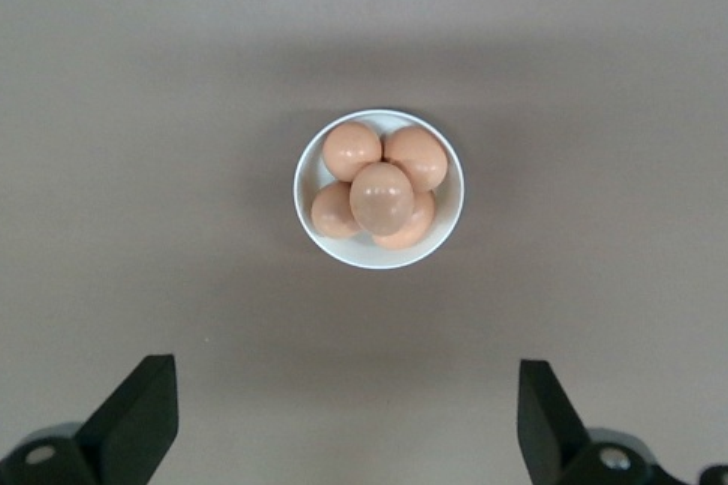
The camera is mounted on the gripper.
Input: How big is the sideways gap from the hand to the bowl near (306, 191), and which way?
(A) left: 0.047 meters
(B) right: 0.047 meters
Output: A
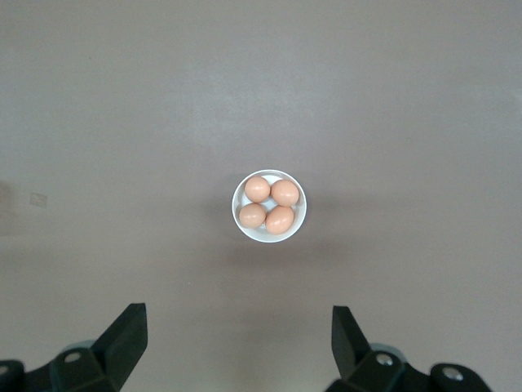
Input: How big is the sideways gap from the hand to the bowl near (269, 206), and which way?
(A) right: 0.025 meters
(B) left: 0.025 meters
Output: A
